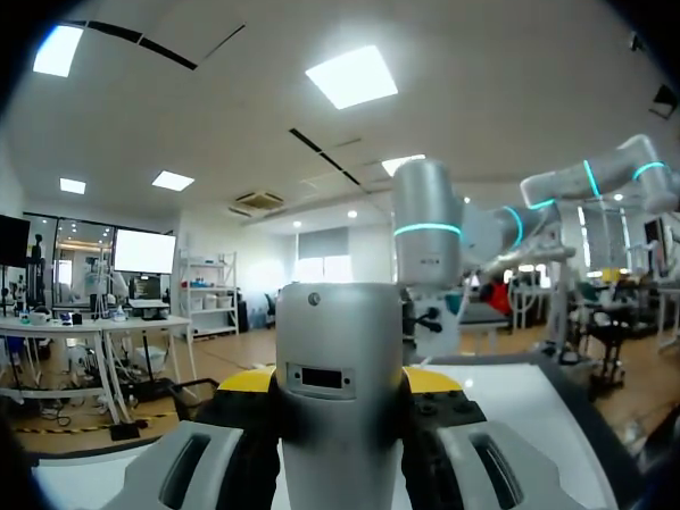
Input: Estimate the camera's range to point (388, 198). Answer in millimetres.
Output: approx. 4206 millimetres
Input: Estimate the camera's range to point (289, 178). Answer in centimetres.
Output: approx. 351.7 centimetres
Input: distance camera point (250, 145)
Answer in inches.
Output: approx. 99.4 inches
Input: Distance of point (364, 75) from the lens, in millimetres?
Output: approx. 1517 millimetres
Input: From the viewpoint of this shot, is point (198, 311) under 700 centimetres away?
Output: yes
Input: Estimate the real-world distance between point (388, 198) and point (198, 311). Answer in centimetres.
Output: approx. 406.8 centimetres
